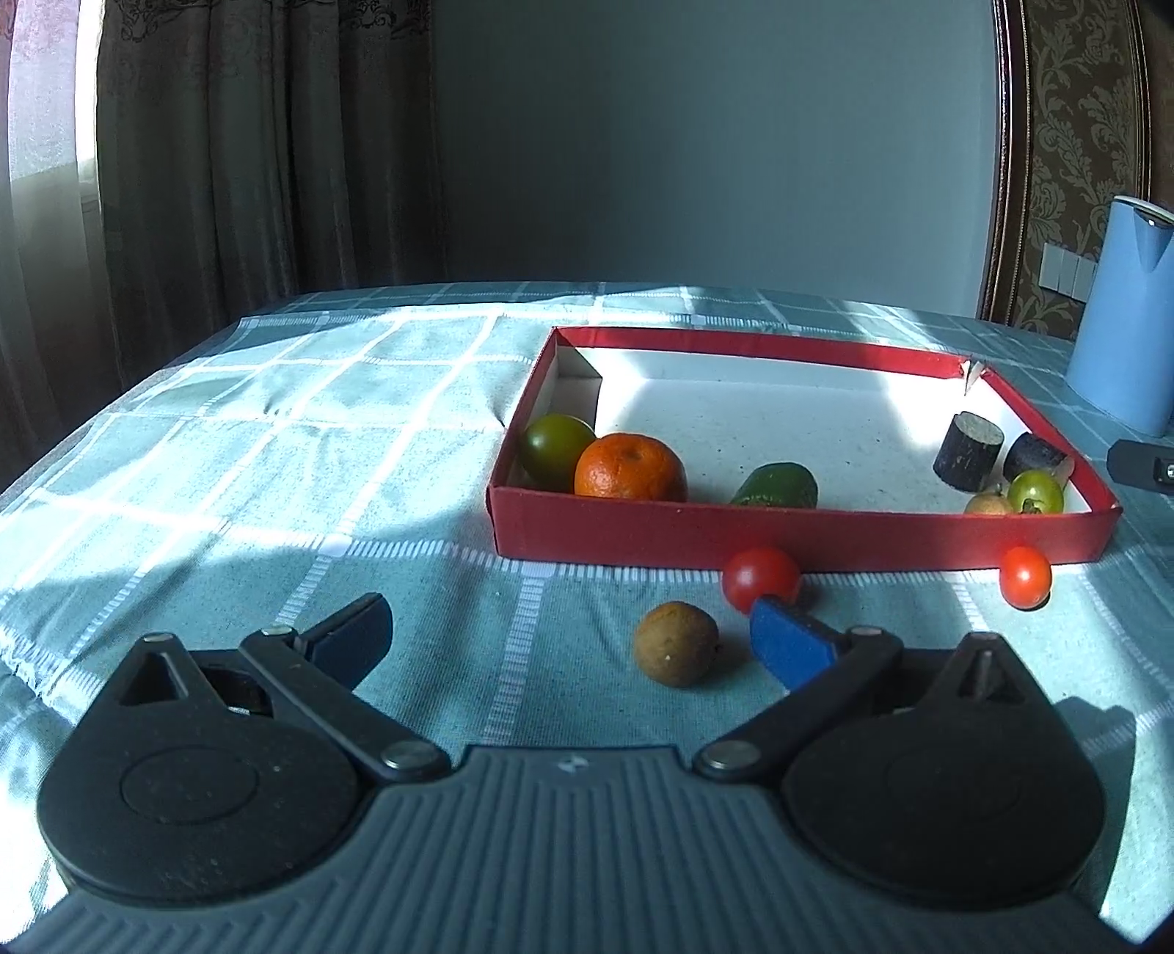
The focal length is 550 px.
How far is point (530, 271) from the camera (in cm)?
122.8
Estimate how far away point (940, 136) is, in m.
0.755
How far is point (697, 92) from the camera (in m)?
0.906
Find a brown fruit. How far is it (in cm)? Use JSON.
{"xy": [674, 643], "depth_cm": 15.3}
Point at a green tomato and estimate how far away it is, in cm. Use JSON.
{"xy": [1033, 492], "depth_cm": 19.7}
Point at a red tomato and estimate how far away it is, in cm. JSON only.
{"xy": [764, 571], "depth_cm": 17.6}
